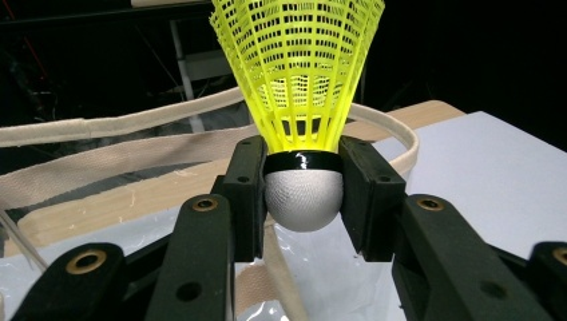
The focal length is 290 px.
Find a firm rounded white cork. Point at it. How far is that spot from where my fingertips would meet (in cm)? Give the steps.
Where the fingertips would meet: at (308, 179), depth ≈ 11.4 cm
Firm rounded white cork: at (302, 199), depth ≈ 8.8 cm
Ahead = object depth − fingertip depth = 8.8 − 11.4 = -2.6 cm
Right of the fingertips ≈ -0.4 cm
Down from the fingertips ≈ 0.4 cm
Total distance = √(ahead² + right² + down²) = √((-2.6)² + (-0.4)² + 0.4²) = 2.7 cm
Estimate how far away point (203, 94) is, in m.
1.824
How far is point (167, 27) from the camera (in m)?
1.378
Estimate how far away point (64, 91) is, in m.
1.496
